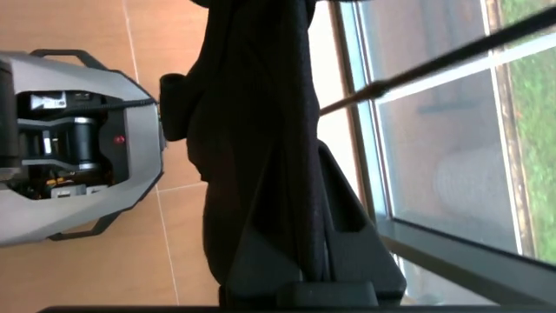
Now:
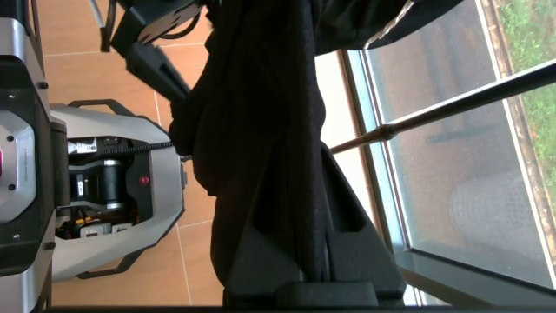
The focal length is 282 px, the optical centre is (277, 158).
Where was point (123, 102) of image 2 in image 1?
[95, 53]
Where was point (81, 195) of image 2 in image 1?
[48, 153]
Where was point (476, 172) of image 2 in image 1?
[464, 143]
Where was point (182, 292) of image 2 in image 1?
[162, 257]
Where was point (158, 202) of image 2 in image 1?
[134, 163]
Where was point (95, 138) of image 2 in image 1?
[63, 92]
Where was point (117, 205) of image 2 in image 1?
[91, 166]
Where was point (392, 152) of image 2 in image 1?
[381, 122]
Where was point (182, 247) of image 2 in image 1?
[163, 211]
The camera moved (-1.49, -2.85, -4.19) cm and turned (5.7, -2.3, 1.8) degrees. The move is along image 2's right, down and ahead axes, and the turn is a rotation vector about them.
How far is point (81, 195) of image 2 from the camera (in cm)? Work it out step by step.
Match in image 1: (48, 153)
Lens distortion: small
Corrected for the turn = (48, 153) rotated by (-5.7, 2.3, -1.8) degrees = (66, 188)
Shift in x = 66 - 81 = -15 px
Pixels from centre = 66 - 277 = -211 px
Depth = (focal length * move right - pixels from centre * move ahead) / shift = (282 * (-1.49) - (-211) * (-4.19)) / (-15) = (-420.18 - 884.09) / (-15) = -1304.27 / (-15) = 87.0 cm
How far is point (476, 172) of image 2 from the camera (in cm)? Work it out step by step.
Match in image 1: (464, 143)
Lens distortion: small
Corrected for the turn = (464, 143) rotated by (-5.7, 2.3, -1.8) degrees = (480, 165)
Shift in y = 165 - 172 = -7 px, too small to triangulate
Depth ≈ 105.5 cm
